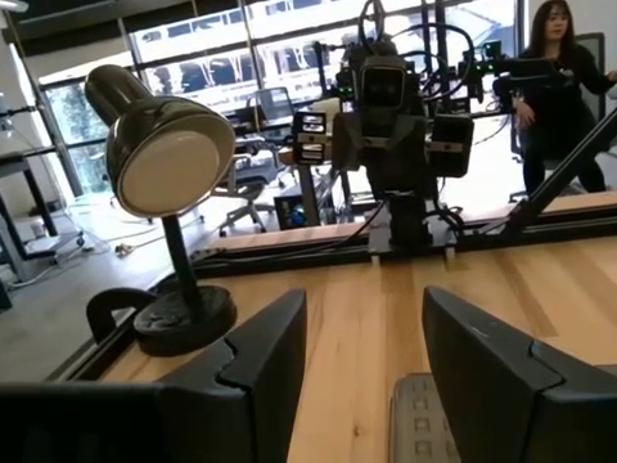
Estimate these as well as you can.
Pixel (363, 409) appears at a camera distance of 351 mm.
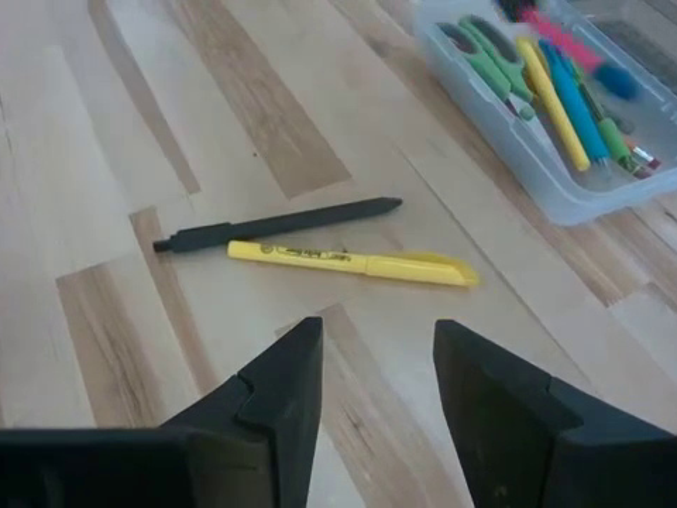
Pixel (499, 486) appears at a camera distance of 73 mm.
